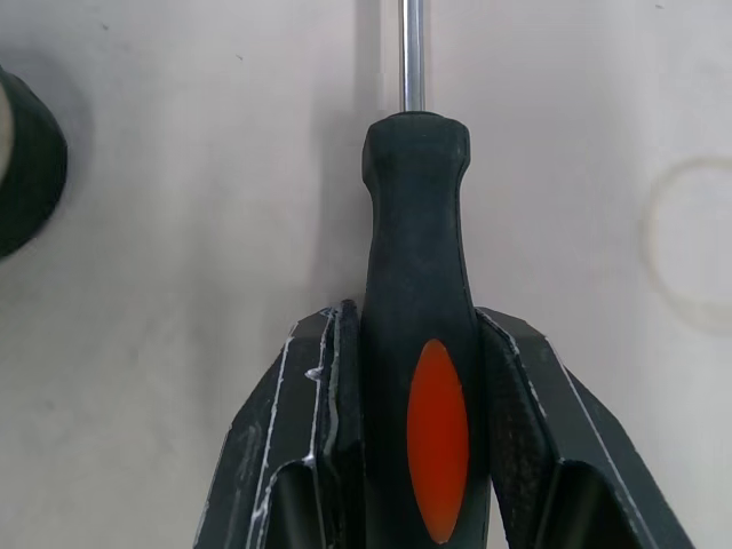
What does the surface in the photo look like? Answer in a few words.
A pale grey, slightly marked surface

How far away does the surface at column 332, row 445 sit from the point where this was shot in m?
0.061 meters

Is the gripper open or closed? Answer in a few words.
Closed around an object

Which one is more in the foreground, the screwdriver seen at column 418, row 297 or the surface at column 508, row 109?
the screwdriver seen at column 418, row 297

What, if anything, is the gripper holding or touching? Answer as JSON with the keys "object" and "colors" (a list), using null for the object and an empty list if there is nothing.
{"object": "screwdriver handle", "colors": ["black", "orange"]}

